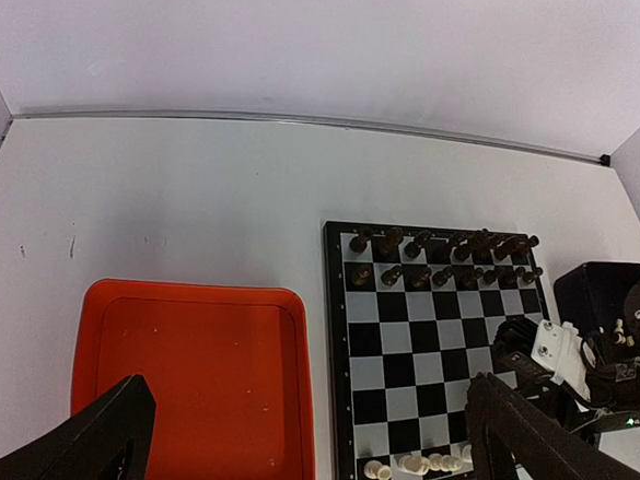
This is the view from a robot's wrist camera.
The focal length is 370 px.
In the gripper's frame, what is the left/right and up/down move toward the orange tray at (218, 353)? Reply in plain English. It's 8.2 centimetres to the left and 16.1 centimetres down.
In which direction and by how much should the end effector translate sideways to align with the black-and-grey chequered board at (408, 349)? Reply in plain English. Best guess: 9.6 centimetres to the right.
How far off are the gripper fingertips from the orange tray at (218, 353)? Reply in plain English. I estimate 24.6 centimetres.
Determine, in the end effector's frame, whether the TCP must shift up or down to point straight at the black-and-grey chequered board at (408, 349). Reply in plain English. It's down in the gripper's frame.
